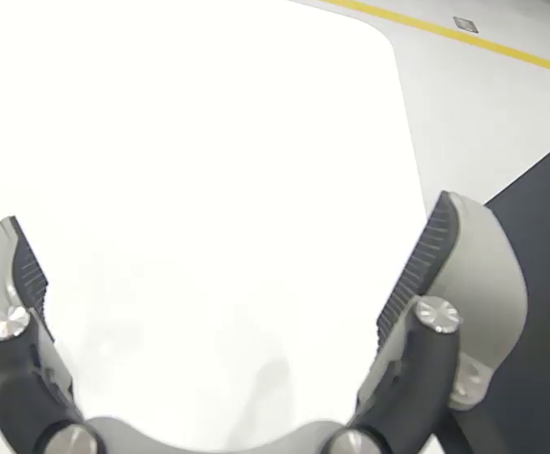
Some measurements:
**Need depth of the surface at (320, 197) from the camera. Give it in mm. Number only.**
308

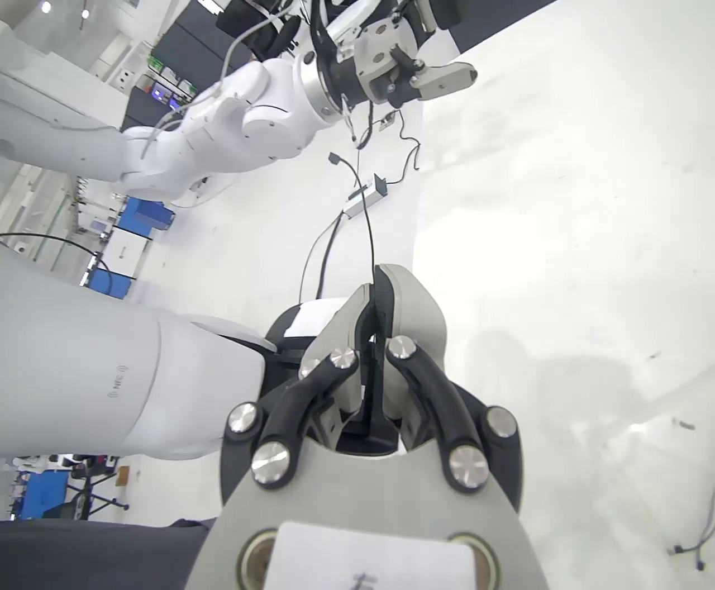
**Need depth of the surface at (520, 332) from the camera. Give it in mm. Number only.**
221

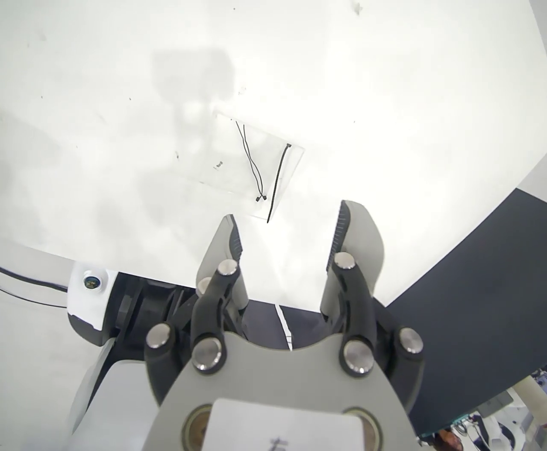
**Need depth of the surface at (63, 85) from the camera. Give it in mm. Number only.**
156

